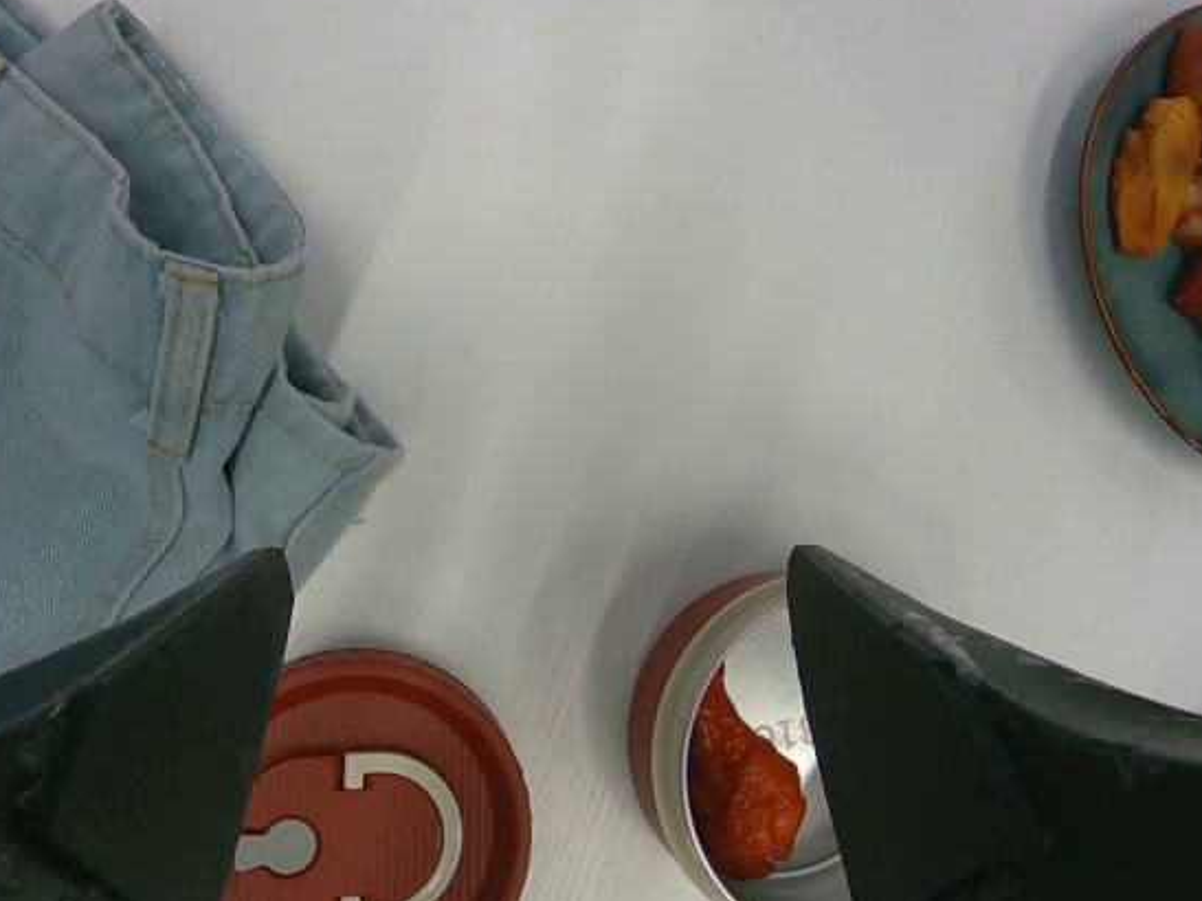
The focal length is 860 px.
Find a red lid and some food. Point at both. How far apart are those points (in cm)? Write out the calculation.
Red lid: at (381, 869), depth ≈ 26.5 cm
Food: at (1156, 161), depth ≈ 33.7 cm
Difference in the image plane ≈ 38.3 cm
Depth difference = 33.7 - 26.5 = 7.2 cm
Straight-line distance = sqrt(difference in the image plane^2 + depth difference^2) = sqrt(38.3^2 + 7.2^2) = 39.0 cm
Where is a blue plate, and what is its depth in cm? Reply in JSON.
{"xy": [1172, 359], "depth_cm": 34.8}
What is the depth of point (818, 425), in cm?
32.9
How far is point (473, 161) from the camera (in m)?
0.310
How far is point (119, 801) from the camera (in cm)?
9.0
